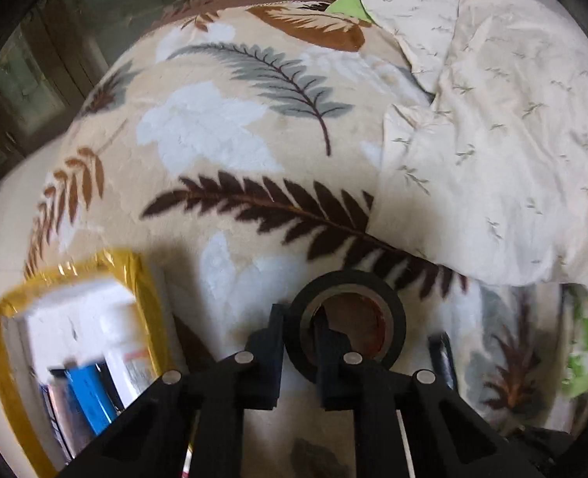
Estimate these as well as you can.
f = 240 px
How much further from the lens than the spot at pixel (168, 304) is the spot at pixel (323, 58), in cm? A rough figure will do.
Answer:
7 centimeters
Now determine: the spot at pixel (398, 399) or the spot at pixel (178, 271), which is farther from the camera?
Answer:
the spot at pixel (178, 271)
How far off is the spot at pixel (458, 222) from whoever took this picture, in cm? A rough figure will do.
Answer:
12 centimeters
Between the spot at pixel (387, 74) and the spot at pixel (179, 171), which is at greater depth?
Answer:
the spot at pixel (387, 74)
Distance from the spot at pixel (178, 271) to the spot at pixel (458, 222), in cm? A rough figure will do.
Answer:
16 centimeters
